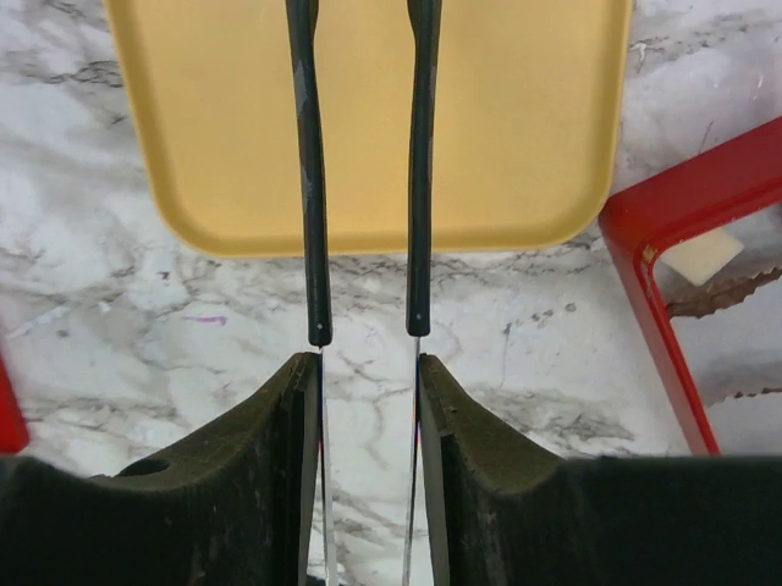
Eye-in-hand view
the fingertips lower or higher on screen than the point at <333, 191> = lower
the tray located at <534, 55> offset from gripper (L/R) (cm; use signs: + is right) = +7.0
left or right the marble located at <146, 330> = left
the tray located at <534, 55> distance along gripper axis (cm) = 14.8
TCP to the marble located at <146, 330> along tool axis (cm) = 10.6
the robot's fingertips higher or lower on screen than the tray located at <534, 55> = lower
